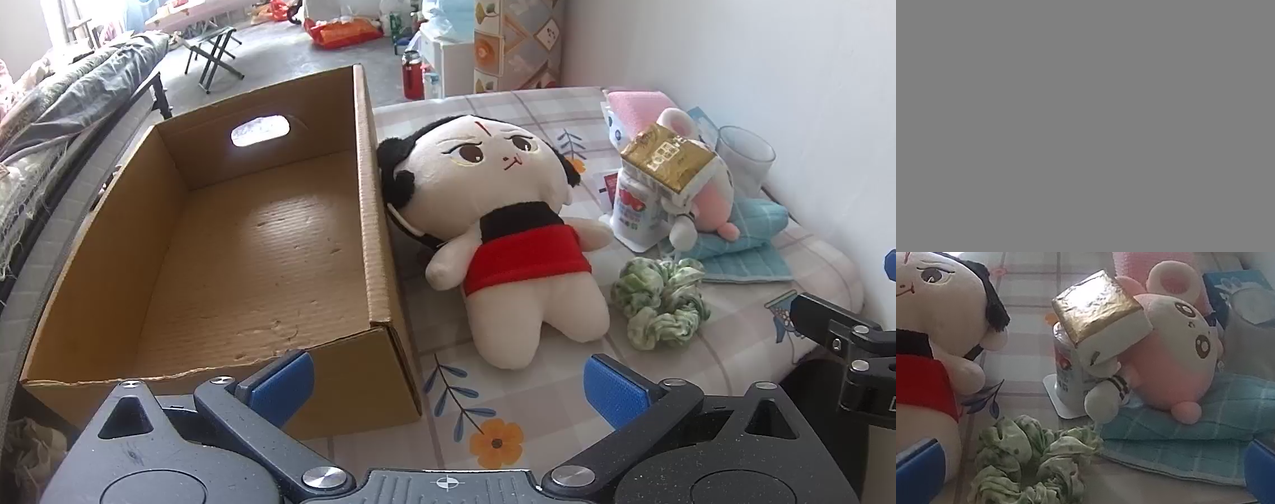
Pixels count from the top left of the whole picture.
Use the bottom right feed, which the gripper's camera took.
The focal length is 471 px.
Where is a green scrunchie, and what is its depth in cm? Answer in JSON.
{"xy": [1031, 468], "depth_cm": 29.6}
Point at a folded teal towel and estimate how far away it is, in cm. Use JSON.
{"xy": [1200, 417], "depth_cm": 33.5}
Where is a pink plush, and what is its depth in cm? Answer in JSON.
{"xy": [1169, 361], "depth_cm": 33.7}
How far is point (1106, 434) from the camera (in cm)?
33.7
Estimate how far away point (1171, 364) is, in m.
0.337
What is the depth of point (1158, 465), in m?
0.317
